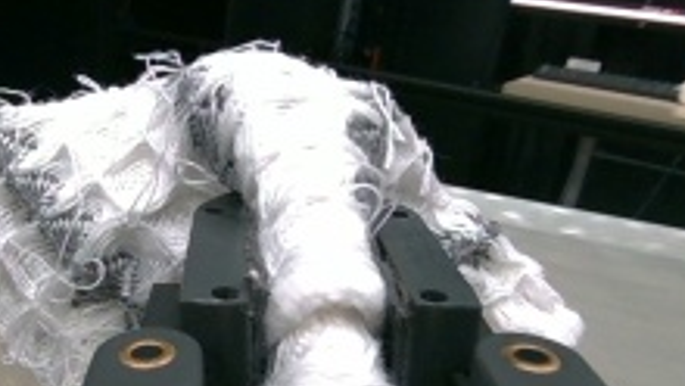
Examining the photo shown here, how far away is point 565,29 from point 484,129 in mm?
284

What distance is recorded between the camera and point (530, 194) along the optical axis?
1.795 meters

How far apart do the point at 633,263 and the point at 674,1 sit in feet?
4.623

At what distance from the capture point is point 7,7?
1278mm

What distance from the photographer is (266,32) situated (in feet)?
5.468

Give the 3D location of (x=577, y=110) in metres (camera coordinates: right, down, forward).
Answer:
(0.384, -0.135, 1.202)

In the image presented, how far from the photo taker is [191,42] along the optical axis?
1.496 m

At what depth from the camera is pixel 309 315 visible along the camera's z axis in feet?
0.284

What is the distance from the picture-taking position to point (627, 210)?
178.2cm

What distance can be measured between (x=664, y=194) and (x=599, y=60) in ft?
1.229

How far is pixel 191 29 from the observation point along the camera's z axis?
154.8cm

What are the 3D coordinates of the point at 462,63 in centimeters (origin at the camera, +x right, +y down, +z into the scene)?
(27.9, -30.9, 170.6)

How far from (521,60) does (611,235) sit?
57.32 inches

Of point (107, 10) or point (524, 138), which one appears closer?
point (107, 10)

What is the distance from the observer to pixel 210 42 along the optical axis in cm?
151.7
